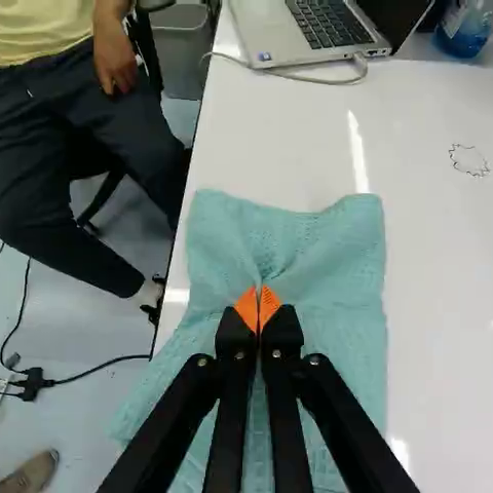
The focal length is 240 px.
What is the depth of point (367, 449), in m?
0.085
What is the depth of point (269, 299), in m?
0.177
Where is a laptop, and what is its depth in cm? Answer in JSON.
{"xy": [281, 33], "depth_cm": 38.0}
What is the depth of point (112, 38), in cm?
50.4
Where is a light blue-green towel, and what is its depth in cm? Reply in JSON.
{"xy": [323, 259], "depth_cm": 22.2}
